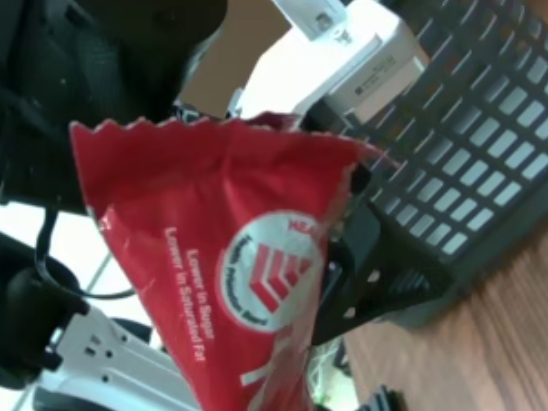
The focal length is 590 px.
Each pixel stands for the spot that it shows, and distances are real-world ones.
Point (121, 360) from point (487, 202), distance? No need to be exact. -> 38 centimetres
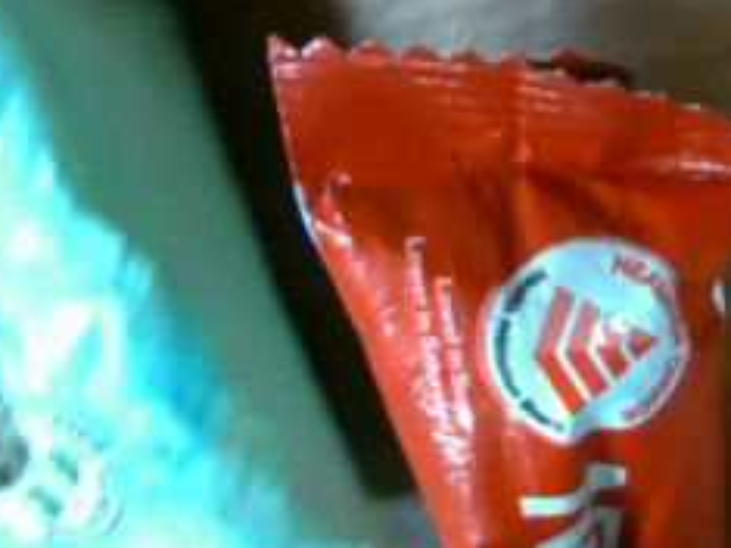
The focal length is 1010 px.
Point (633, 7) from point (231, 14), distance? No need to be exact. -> 4 centimetres
